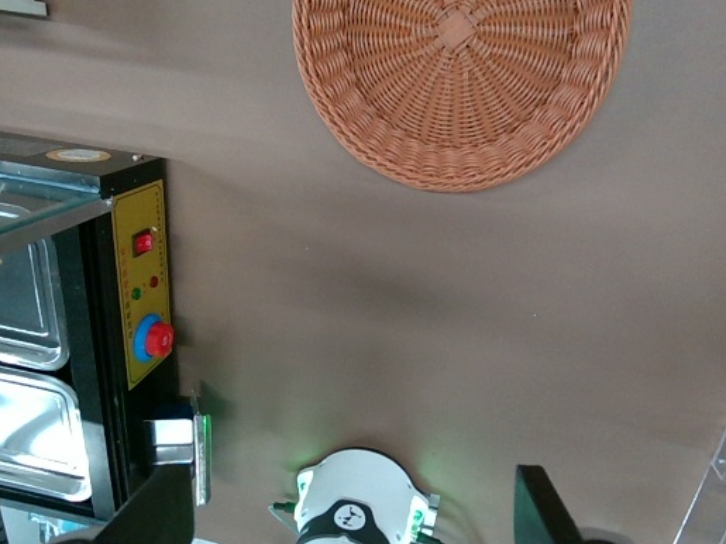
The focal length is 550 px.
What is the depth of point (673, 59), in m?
0.51
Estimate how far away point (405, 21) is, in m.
0.52
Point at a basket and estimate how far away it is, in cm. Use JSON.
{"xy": [463, 62], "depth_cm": 52.6}
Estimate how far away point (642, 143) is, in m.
0.54
